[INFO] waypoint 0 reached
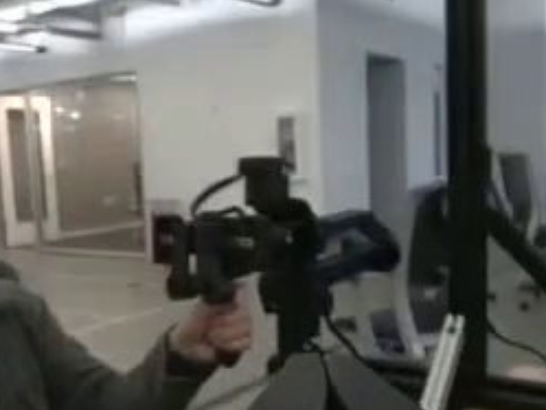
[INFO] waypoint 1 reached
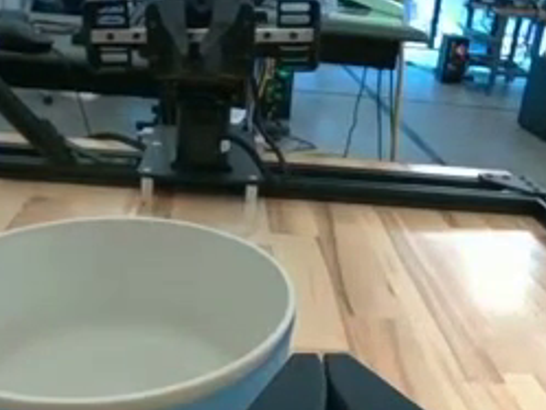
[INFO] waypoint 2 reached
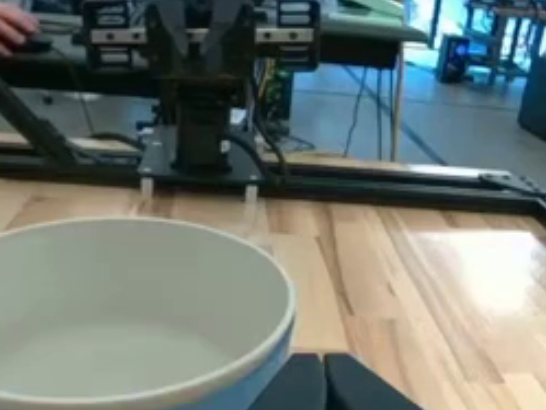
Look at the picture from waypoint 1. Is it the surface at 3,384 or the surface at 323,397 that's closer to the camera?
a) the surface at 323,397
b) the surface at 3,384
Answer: a
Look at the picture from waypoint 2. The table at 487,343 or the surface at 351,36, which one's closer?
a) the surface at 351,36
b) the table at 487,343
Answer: b
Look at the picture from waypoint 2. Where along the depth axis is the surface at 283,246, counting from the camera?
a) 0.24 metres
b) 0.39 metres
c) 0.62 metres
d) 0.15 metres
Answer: c
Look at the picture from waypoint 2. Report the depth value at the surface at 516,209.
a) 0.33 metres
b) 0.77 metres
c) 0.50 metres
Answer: b
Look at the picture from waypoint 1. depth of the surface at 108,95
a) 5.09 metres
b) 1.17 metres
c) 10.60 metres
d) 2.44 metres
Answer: b
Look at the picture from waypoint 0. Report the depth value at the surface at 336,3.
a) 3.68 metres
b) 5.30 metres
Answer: b
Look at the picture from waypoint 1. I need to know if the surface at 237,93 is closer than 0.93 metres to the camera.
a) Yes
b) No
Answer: a
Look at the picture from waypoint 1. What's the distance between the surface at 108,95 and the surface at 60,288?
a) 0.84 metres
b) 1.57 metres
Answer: a
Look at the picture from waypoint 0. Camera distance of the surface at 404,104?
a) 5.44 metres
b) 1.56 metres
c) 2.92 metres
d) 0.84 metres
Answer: a
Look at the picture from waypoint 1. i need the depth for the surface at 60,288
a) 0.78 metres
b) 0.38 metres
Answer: b
